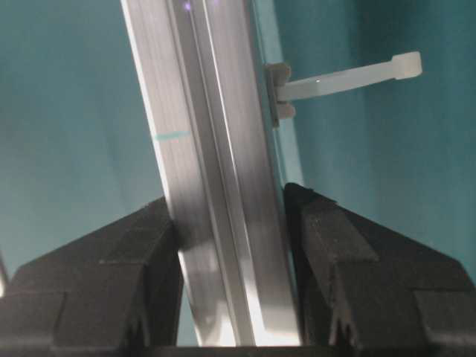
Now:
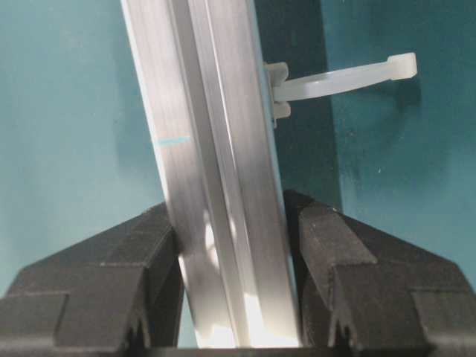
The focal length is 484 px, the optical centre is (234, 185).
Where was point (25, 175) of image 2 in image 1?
hidden
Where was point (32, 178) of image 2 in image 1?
hidden
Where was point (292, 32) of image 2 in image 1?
out of view
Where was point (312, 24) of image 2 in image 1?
out of view
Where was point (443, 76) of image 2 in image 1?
out of view
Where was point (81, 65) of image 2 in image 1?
out of view
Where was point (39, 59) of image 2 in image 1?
out of view
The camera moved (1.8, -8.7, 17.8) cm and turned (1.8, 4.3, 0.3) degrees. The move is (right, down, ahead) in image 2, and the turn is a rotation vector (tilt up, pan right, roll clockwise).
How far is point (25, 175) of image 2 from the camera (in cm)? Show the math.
In image 1: hidden, so can't triangulate
Depth ≈ 18.3 cm
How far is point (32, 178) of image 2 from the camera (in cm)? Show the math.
In image 1: hidden, so can't triangulate
Depth ≈ 18.3 cm
